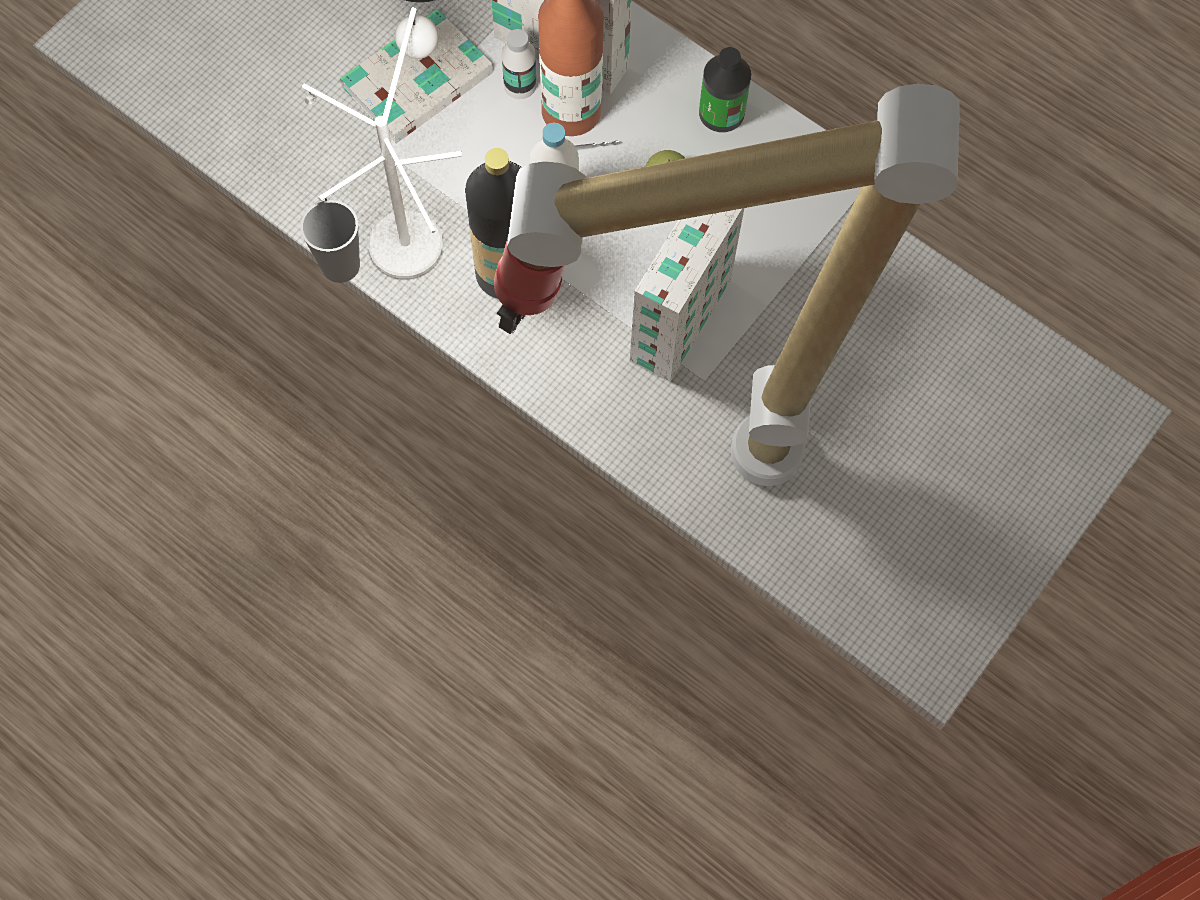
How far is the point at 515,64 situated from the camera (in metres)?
2.41

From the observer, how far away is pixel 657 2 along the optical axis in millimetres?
3351

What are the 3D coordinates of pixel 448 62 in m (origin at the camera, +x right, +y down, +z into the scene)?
(-0.222, -0.567, 2.483)

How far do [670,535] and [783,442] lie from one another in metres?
0.83

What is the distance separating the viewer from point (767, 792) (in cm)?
280.6

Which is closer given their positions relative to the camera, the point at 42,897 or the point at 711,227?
the point at 711,227

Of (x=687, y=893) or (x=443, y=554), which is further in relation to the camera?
(x=443, y=554)

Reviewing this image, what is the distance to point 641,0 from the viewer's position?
3.35 m

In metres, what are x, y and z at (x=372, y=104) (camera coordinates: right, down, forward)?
(-0.329, -0.500, 2.457)

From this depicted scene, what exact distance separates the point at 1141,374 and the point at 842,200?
930 millimetres

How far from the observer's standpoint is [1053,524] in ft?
7.45

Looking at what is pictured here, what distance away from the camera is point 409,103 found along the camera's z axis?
8.064 ft

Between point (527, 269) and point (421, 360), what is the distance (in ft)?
4.30

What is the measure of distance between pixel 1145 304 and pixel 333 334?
1494 millimetres

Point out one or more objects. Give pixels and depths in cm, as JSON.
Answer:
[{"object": "bottle", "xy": [519, 65], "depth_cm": 241.2}]

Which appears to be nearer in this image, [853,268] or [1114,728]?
[853,268]

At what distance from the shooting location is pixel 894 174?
4.976 feet

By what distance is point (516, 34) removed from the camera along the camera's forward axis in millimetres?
2391
